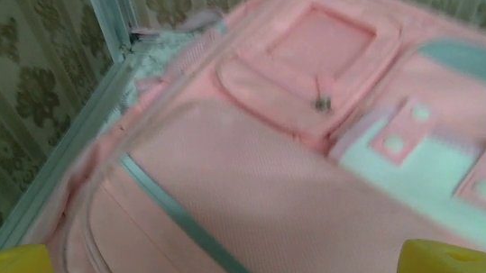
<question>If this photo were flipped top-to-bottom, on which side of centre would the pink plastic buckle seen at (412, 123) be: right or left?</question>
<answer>right</answer>
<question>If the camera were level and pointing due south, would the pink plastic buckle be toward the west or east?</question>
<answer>west</answer>
